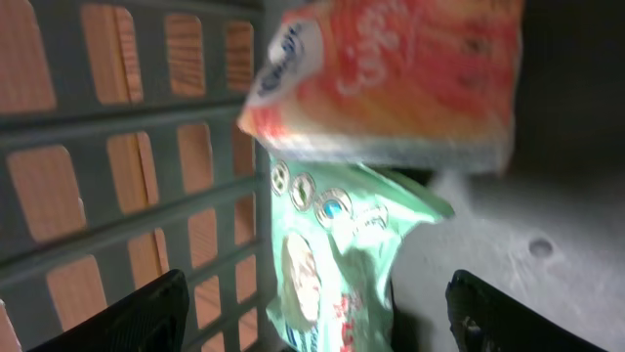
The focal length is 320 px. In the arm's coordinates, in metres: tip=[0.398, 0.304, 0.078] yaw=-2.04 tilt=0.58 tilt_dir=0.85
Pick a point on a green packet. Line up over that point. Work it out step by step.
Green packet: at (348, 208)
Where the gripper would land: (344, 256)
Error right in the picture ≈ 0.002 m
Error up in the picture ≈ 0.019 m
Picture right, in the arm's axes = (cos(yaw), sin(yaw)) = (cos(-2.04), sin(-2.04)) = (-0.452, -0.892)
Picture up, in the arm's axes = (-sin(yaw), cos(yaw)) = (0.892, -0.452)
Move = error right · picture right + error up · picture up = 0.002 · (-0.452, -0.892) + 0.019 · (0.892, -0.452) = (0.016, -0.010) m
Goal = tip + move = (0.398, 0.304) + (0.016, -0.010) = (0.414, 0.294) m
Length of the move = √(0.016² + (-0.010)²) = 0.019 m
Lined up to begin with (within 0.02 m)? 0.019 < 0.02, so yes
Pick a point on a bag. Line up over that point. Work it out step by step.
Bag: at (383, 89)
Where the gripper would land: (344, 256)
Error right in the picture ≈ 0.017 m
Error up in the picture ≈ 0.058 m
Picture right, in the arm's axes = (cos(yaw), sin(yaw)) = (cos(-2.04), sin(-2.04)) = (-0.452, -0.892)
Picture up, in the arm's axes = (-sin(yaw), cos(yaw)) = (0.892, -0.452)
Move = error right · picture right + error up · picture up = 0.017 · (-0.452, -0.892) + 0.058 · (0.892, -0.452) = (0.044, -0.041) m
Goal = tip + move = (0.398, 0.304) + (0.044, -0.041) = (0.442, 0.263) m
Length of the move = √(0.044² + (-0.041)²) = 0.060 m
Lined up to begin with (within 0.02 m)? 0.060 ≥ 0.02, so no
